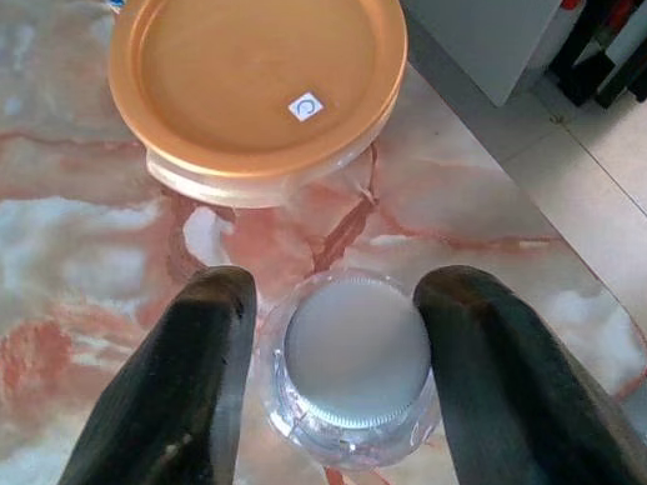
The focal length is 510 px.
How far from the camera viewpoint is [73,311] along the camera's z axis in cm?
23.4

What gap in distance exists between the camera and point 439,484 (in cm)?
21.1

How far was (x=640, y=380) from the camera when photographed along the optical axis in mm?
227

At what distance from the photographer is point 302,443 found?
0.326 ft

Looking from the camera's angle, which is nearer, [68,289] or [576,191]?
[68,289]

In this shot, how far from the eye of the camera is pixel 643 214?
3.301 ft

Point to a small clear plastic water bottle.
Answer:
[352,354]

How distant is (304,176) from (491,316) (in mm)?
131

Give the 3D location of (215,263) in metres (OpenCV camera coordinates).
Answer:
(-0.053, 0.010, 0.245)

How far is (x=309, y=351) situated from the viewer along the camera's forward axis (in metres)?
0.09

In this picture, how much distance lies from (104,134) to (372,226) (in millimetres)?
147

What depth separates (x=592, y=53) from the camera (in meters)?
1.04

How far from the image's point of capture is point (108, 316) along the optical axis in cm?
23.3

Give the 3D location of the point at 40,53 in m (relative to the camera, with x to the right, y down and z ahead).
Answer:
(-0.160, -0.107, 0.281)

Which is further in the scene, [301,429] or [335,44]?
[335,44]

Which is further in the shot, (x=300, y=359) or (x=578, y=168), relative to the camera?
(x=578, y=168)

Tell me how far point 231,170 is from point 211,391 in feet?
0.45

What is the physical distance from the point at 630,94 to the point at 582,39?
18.6cm
